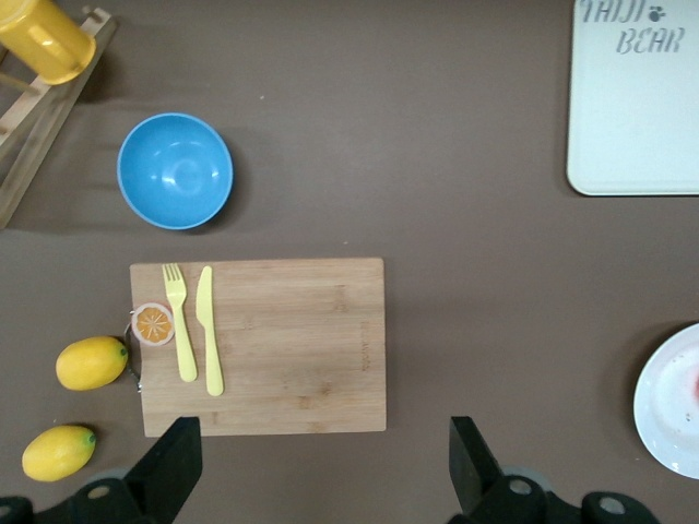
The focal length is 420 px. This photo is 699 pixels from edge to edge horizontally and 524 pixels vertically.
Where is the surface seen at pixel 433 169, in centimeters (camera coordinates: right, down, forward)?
(10.4, -12.6, 55.2)

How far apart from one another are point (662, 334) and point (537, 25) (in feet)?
1.466

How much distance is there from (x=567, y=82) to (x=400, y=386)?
0.457 metres

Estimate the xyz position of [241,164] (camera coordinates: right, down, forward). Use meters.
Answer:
(-0.144, -0.133, 0.549)

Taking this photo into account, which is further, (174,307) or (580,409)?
(580,409)

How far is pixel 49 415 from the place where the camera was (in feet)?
1.908

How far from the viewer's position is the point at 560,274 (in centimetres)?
56.8

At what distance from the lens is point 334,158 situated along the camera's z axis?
54.9 centimetres

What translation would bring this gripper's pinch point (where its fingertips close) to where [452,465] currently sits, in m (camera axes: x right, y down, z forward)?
(0.045, 0.007, -0.018)

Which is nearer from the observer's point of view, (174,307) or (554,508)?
(554,508)

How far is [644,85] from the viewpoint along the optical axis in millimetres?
542

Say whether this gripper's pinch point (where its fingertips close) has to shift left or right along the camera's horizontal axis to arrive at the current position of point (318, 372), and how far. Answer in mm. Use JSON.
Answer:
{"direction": "left", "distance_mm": 36}

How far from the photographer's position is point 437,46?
536mm

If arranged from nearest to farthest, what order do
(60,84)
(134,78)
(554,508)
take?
(554,508) < (60,84) < (134,78)

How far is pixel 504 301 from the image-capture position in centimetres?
57.1

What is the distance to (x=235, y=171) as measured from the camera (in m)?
0.550

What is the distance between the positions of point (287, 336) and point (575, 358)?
0.394 meters

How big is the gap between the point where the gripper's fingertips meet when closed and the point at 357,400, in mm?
421

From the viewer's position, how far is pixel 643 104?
54.4 cm

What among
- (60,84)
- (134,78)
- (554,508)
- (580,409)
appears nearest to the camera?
(554,508)

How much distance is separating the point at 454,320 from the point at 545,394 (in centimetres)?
16.8

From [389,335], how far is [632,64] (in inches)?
18.59

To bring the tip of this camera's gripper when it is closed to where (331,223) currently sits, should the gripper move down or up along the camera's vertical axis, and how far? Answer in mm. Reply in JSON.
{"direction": "up", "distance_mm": 119}

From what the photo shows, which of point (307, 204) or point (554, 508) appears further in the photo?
point (307, 204)

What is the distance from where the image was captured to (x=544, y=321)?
0.574m

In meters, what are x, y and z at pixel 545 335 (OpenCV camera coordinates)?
(0.263, 0.094, 0.576)

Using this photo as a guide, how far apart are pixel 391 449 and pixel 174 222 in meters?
0.420
